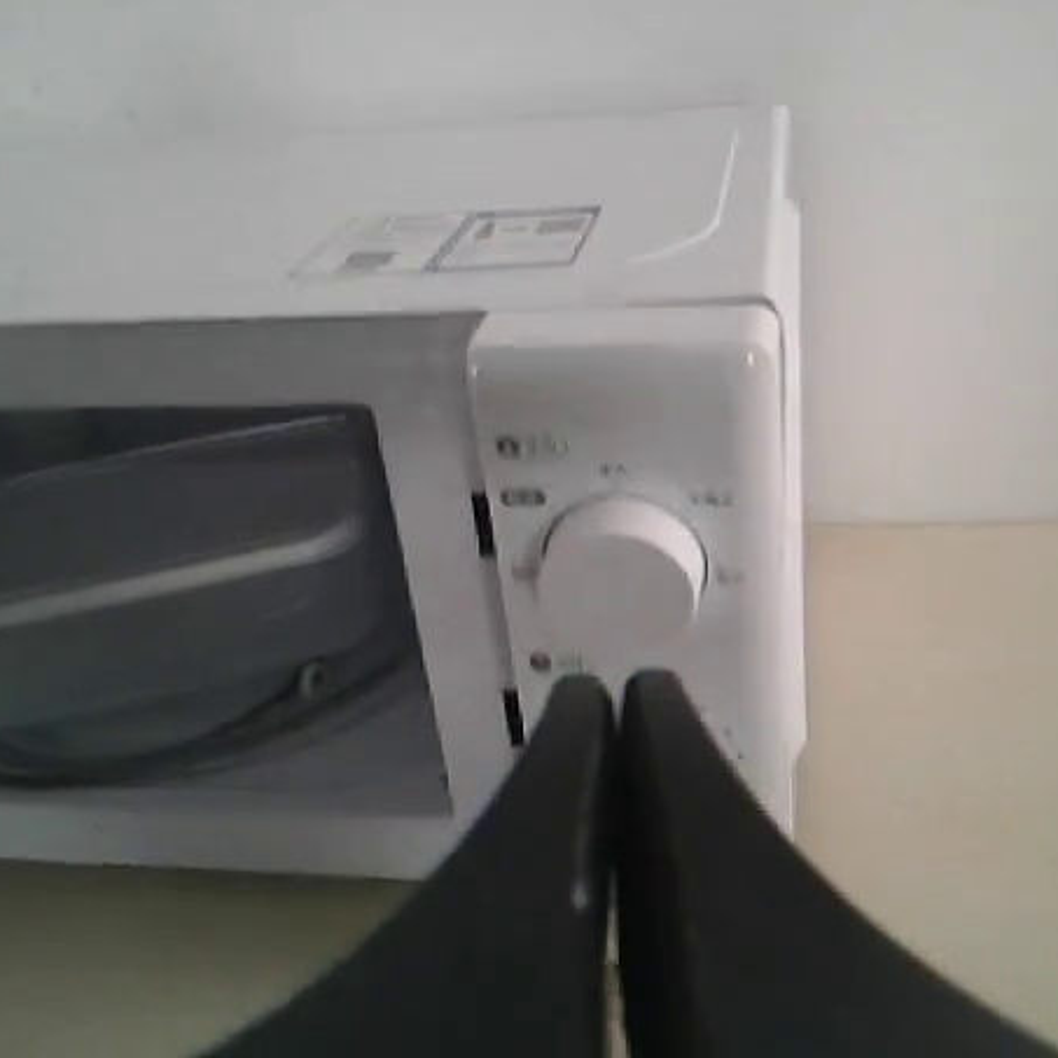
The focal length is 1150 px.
For my lab report, what is the width of the dial panel (millimetres)? A rough figure will do. Return JSON. -> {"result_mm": 46}
Give me the range from the camera to the dial panel. I need it in millimetres. A rough figure will do. Return JSON. -> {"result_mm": 301}
